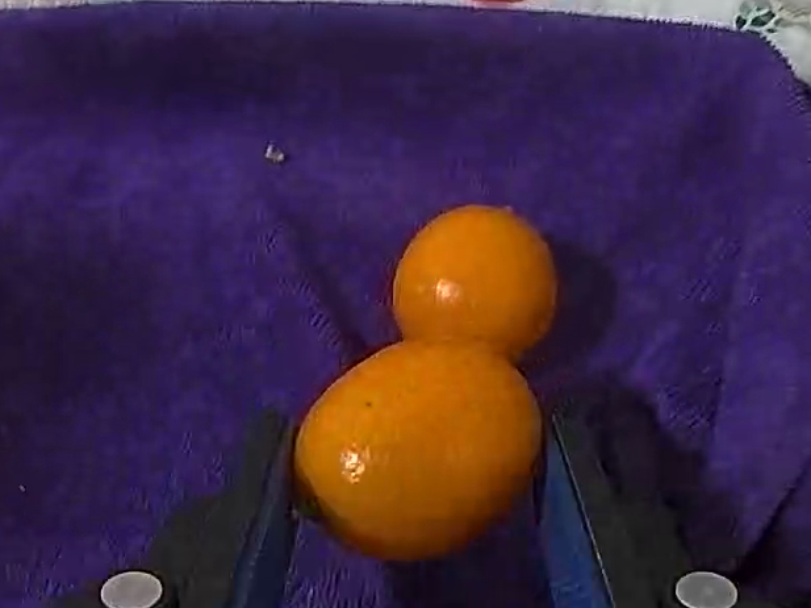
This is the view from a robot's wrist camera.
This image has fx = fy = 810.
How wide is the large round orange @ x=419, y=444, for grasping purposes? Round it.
3 cm.
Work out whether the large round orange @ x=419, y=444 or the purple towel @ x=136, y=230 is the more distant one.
The purple towel.
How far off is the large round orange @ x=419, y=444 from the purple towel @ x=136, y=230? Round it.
12 cm.
